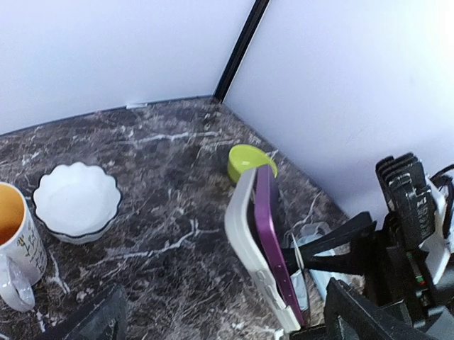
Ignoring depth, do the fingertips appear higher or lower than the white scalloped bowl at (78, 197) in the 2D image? lower
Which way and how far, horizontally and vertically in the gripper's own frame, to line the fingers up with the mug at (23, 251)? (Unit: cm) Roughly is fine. 21 centimetres left, then 7 centimetres down
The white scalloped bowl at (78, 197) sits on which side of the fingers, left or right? left
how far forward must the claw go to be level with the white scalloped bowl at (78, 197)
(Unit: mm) 233 millimetres
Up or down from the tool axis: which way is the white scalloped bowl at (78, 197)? down
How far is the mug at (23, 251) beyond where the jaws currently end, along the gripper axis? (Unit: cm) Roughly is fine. 7 centimetres
